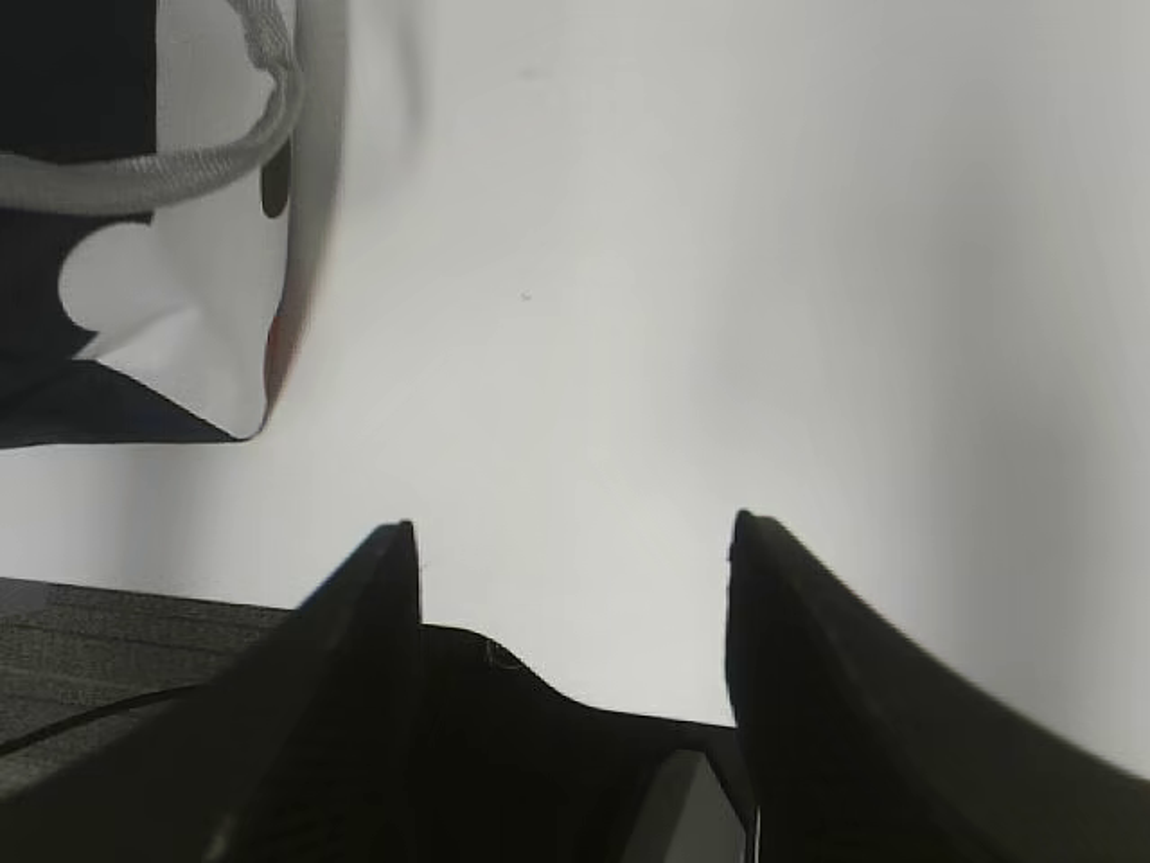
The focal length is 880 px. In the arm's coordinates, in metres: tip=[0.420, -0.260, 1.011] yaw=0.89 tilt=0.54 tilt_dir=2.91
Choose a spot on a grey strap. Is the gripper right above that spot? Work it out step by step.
Grey strap: pixel (137, 184)
Going straight down, the gripper lands at: (707, 494)
Error right in the picture ~ -0.151 m
Error up in the picture ~ 0.095 m
Picture right, in the arm's axes = (cos(yaw), sin(yaw)) = (cos(0.89), sin(0.89)) = (0.629, 0.777)
Picture up, in the arm's axes = (-sin(yaw), cos(yaw)) = (-0.777, 0.629)
Move = error right * picture right + error up * picture up = -0.151 * (0.629, 0.777) + 0.095 * (-0.777, 0.629) = (-0.169, -0.058) m
Goal = tip + move = (0.420, -0.260) + (-0.169, -0.058) = (0.251, -0.318) m
Length of the move = sqrt((-0.169)**2 + (-0.058)**2) = 0.179 m
Lined up (within 0.02 m)? 0.179 >= 0.02, so no
